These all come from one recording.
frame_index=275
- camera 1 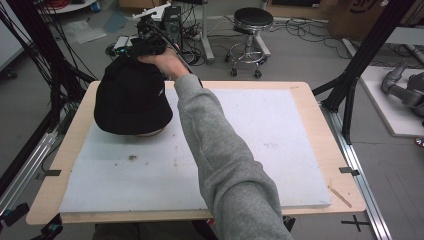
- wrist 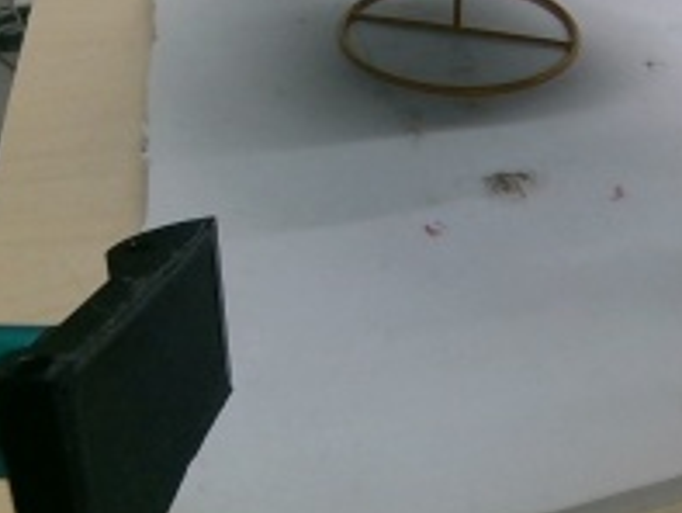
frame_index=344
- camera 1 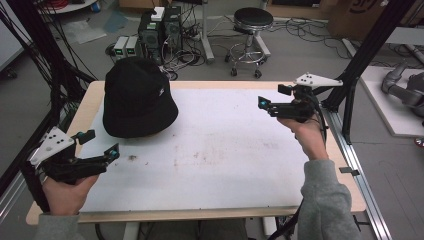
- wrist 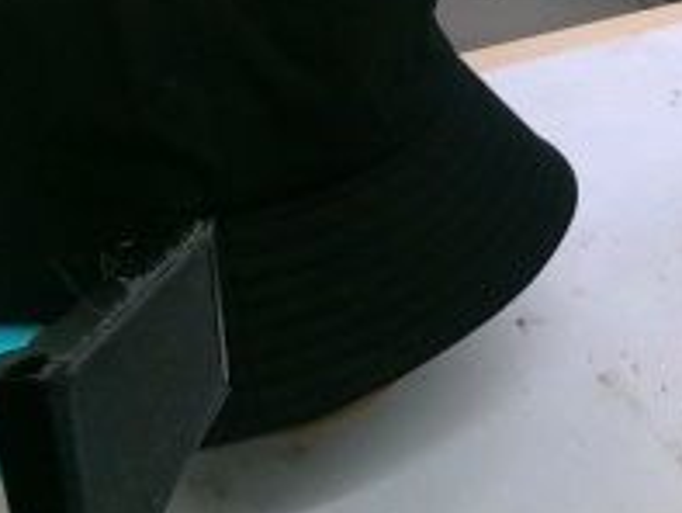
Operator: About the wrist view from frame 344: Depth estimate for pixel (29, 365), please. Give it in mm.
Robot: Maybe 72 mm.
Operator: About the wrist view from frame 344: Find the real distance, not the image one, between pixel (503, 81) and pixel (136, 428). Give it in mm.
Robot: About 532 mm, straight-line.
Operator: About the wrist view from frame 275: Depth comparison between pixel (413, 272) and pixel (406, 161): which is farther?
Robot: Pixel (406, 161) is deeper.
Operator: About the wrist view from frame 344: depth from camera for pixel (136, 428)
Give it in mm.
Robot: Roughly 81 mm.
